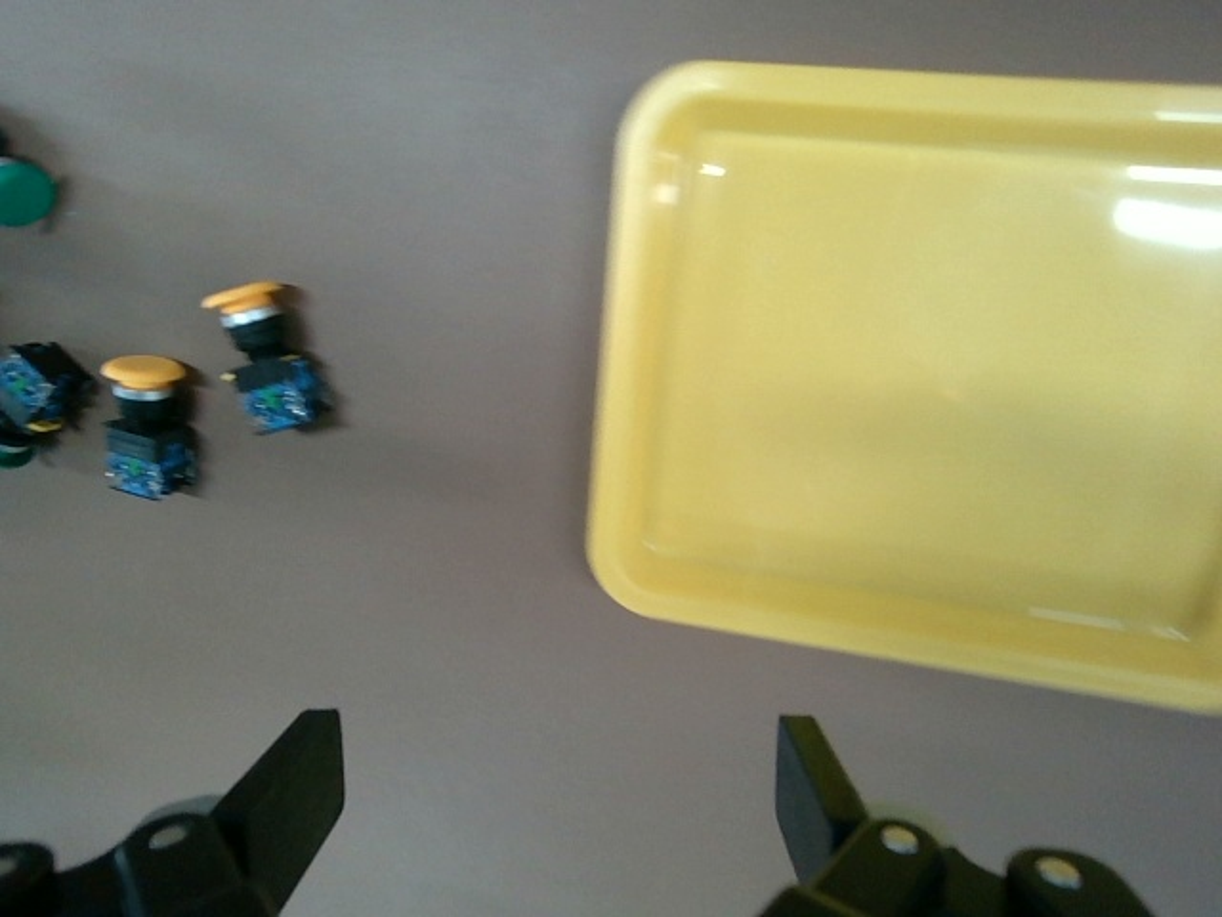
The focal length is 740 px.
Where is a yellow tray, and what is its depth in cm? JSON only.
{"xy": [909, 386], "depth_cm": 35.6}
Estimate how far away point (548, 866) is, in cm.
48.3
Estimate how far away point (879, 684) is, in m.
0.40
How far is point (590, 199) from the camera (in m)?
0.36
